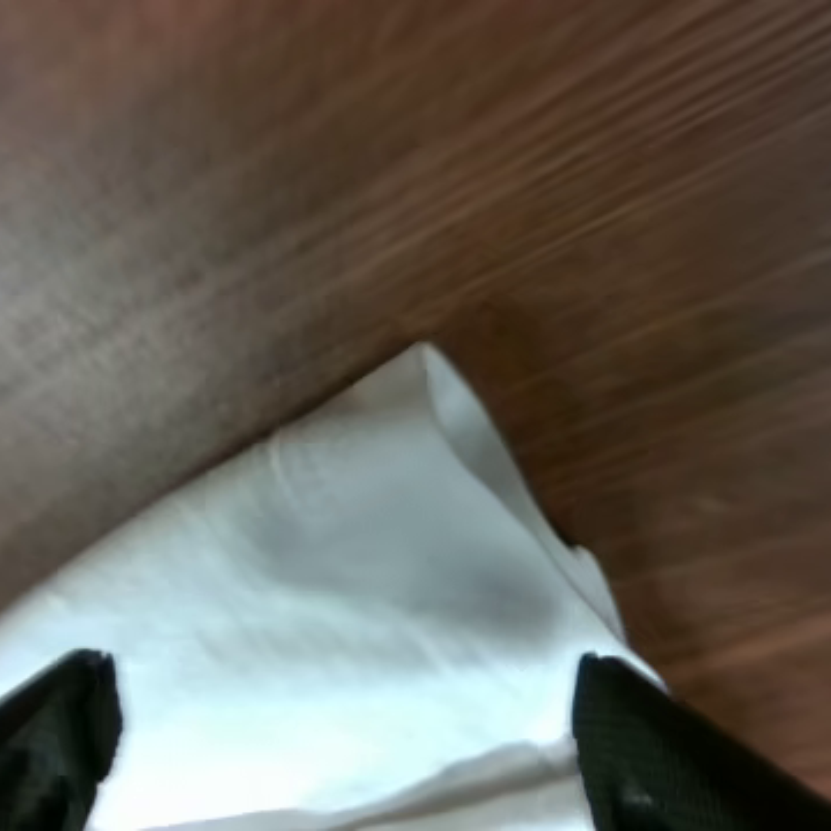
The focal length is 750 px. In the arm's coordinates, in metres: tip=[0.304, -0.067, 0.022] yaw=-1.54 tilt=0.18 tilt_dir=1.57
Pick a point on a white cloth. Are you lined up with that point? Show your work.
White cloth: pixel (345, 610)
Where the gripper would land: (373, 580)
Offset right in the picture ≈ -0.004 m
Offset up in the picture ≈ -0.006 m
Picture right, in the arm's axes = (cos(yaw), sin(yaw)) = (cos(-1.54), sin(-1.54)) = (0.031, -1.000)
Picture up, in the arm's axes = (-sin(yaw), cos(yaw)) = (1.000, 0.031)
Move = offset right * picture right + offset up * picture up = -0.004 * (0.031, -1.000) + (-0.006) * (1.000, 0.031) = (-0.006, 0.004) m
Target = tip + move = (0.304, -0.067) + (-0.006, 0.004) = (0.298, -0.063) m
Distance to move = sqrt((-0.006)^2 + 0.004^2) = 0.007 m
Lined up (within 0.02 m)? 0.007 < 0.02, so yes
